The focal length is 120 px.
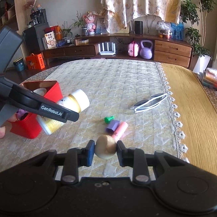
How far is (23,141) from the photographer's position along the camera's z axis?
25.7cm

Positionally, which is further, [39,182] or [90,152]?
[90,152]

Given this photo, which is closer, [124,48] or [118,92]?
[118,92]

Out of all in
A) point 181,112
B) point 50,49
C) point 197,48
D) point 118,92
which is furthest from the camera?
point 50,49

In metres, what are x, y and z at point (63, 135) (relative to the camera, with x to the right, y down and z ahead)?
(-0.103, 0.061, 0.270)

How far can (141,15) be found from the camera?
1.32 metres

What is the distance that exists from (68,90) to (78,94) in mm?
207

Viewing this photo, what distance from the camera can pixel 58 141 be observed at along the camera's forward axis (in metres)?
0.26

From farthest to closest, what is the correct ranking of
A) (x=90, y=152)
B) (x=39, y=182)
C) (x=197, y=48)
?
(x=197, y=48), (x=90, y=152), (x=39, y=182)

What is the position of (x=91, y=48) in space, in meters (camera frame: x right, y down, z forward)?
(-0.239, -0.887, 1.688)

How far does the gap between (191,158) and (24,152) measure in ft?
1.23

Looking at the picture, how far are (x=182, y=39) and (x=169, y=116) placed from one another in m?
1.75

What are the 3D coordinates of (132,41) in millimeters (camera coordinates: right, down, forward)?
(337, -932, 1533)

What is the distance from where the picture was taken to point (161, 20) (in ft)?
4.34

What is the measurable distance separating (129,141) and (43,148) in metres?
0.19

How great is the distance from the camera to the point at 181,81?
0.44 meters

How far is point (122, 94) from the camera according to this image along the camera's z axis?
37.9 centimetres

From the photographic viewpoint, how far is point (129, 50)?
1.54m

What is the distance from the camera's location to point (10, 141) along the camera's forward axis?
255mm

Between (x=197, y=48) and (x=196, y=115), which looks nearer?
(x=196, y=115)

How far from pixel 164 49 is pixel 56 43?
6.118 feet

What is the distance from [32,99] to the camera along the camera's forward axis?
11.5 cm
